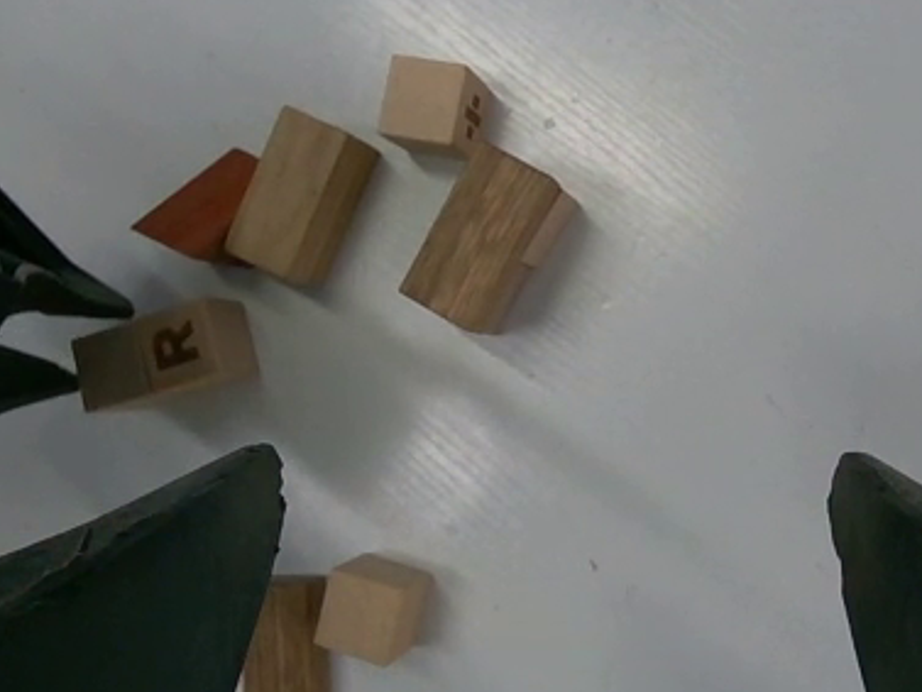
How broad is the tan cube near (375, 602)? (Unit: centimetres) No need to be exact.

Around 4 cm, I'd say.

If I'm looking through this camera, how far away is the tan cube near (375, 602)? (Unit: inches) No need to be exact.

Estimated at 14 in.

